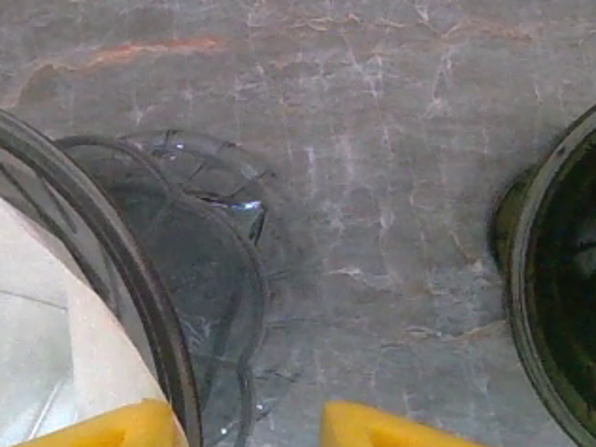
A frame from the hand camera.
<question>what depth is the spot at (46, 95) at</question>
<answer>Around 11.1 in.</answer>
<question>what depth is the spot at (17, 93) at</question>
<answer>Around 11.1 in.</answer>
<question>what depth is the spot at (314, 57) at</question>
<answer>Around 10.5 in.</answer>
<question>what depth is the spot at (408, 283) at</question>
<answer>Around 10.5 in.</answer>
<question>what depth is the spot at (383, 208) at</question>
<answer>Around 10.5 in.</answer>
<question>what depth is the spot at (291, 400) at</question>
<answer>Around 10.8 in.</answer>
